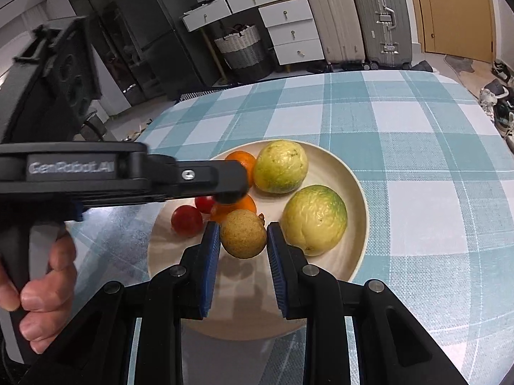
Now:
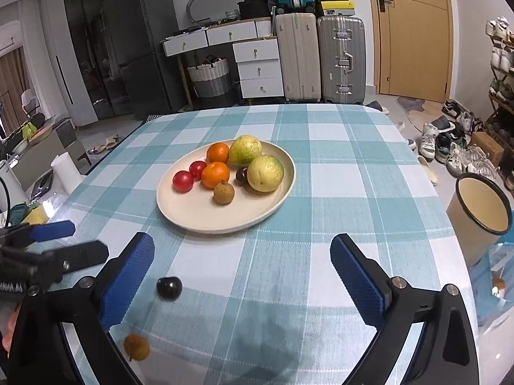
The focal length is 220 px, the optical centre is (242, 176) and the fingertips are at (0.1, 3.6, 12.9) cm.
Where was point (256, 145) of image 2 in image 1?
[297, 160]
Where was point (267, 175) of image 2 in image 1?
[319, 237]
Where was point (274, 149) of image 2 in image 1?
[327, 160]
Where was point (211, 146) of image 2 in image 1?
[230, 155]
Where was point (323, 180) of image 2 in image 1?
[407, 216]
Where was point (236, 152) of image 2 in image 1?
[263, 173]
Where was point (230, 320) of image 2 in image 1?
out of view
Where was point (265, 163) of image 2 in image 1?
[315, 212]
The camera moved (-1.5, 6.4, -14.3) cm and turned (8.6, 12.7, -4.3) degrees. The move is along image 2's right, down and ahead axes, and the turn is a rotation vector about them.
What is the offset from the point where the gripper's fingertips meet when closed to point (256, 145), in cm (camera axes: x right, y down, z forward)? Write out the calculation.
In image 1: (297, 160)
Lens distortion: small
Corrected for the turn = (297, 160) rotated by (-8.6, -12.7, 4.3) degrees = (247, 195)
Parallax in y = 195 - 145 = 50 px
Pixels from centre = 195 - 176 = 19 px
Depth = (focal length * move down - pixels from centre * move ahead) / parallax = (220 * 6.4 - 19 * (-14.3)) / 50 = (1408 - (-271.7)) / 50 = 1679.7 / 50 = 33.6 cm
Right of the camera = (x - centre x) * depth / focal length = (256 - 242) * 33.6 / 220 = 2.1 cm
Down from the camera = (y - centre y) * depth / focal length = (145 - 176) * 33.6 / 220 = -4.7 cm
From the fingertips = (right, down, depth) - fingertips = (2.1, -4.7, 33.6) - (0.1, 3.6, 12.9) = (2.0, -8.3, 20.7) cm
Would the fingertips close on that exact spot? no
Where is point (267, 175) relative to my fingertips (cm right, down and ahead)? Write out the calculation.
In image 1: (319, 237)
Lens distortion: small
Corrected for the turn = (319, 237) rotated by (-8.6, -12.7, 4.3) degrees = (264, 274)
Parallax in y = 274 - 175 = 99 px
Pixels from centre = 274 - 176 = 98 px
Depth = (focal length * move down - pixels from centre * move ahead) / parallax = (220 * 6.4 - 98 * (-14.3)) / 99 = (1408 - (-1401.4)) / 99 = 2809.4 / 99 = 28.4 cm
Right of the camera = (x - centre x) * depth / focal length = (267 - 242) * 28.4 / 220 = 3.2 cm
Down from the camera = (y - centre y) * depth / focal length = (175 - 176) * 28.4 / 220 = -0.1 cm
From the fingertips = (right, down, depth) - fingertips = (3.2, -0.1, 28.4) - (0.1, 3.6, 12.9) = (3.1, -3.7, 15.5) cm
Would the fingertips close on that exact spot? no
